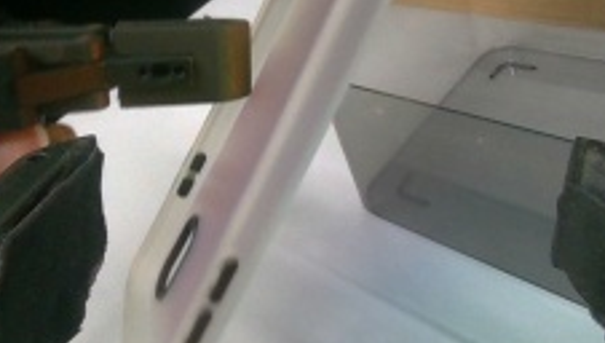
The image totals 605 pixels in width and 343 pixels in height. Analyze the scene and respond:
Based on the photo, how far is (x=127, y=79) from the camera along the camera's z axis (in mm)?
157

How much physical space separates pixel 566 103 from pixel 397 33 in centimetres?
11.0

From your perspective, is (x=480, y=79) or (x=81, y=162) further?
(x=480, y=79)

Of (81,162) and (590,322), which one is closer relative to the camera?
(81,162)

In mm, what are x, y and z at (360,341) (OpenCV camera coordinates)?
(27, 79, 279)

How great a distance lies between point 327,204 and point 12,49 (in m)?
0.229

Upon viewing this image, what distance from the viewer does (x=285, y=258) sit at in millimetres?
327

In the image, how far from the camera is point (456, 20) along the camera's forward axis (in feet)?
1.205

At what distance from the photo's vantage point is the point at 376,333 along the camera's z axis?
27.9 centimetres

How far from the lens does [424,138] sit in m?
0.245

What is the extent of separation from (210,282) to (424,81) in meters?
0.269

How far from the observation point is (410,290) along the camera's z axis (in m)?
0.290

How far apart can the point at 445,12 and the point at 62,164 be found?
1.022ft

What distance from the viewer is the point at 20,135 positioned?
14.7cm

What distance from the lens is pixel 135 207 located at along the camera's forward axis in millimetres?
396

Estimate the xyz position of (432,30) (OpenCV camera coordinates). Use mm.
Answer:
(77, -84, 349)

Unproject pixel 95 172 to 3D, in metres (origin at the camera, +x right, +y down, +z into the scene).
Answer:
(-0.033, 0.000, 0.091)

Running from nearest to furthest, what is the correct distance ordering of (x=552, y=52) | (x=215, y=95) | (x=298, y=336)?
1. (x=215, y=95)
2. (x=298, y=336)
3. (x=552, y=52)

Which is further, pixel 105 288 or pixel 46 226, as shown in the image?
pixel 105 288

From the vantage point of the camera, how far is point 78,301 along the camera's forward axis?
8.7 cm

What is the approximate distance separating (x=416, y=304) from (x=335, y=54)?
0.195m

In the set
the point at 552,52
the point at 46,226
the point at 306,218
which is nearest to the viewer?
the point at 46,226

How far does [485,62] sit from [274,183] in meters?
0.308
